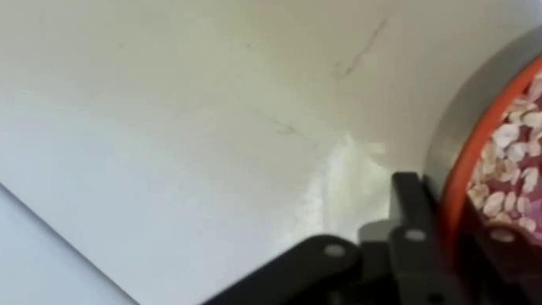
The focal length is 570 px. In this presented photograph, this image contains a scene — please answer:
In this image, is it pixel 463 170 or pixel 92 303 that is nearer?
pixel 463 170

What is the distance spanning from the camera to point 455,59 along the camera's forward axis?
214 mm

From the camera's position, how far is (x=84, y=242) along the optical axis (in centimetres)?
23.9

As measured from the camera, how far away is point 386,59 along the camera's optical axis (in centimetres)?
21.2

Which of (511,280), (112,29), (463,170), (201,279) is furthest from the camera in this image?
(201,279)

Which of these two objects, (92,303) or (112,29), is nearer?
(112,29)

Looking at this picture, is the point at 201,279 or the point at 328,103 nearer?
the point at 328,103

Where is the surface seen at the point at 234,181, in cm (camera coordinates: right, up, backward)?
(-1.4, -1.2, -23.0)

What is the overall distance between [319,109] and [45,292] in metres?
0.138

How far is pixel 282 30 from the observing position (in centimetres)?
20.7

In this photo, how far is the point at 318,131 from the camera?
0.223 metres

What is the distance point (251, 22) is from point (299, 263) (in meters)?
0.115

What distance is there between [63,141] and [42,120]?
11mm

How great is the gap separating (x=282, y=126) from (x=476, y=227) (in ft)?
0.342

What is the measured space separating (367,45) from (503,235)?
10.6 centimetres

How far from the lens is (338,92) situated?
0.217 meters

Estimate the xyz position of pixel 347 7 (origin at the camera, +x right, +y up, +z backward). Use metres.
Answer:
(0.028, 0.052, -0.205)

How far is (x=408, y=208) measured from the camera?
14.1 centimetres

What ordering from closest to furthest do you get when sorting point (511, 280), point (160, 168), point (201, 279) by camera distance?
point (511, 280), point (160, 168), point (201, 279)

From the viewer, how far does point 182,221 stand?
0.237 meters

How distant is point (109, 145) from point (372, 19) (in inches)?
4.31

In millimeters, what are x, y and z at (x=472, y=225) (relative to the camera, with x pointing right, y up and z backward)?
(48, -17, -133)

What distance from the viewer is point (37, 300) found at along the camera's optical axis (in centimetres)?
24.9
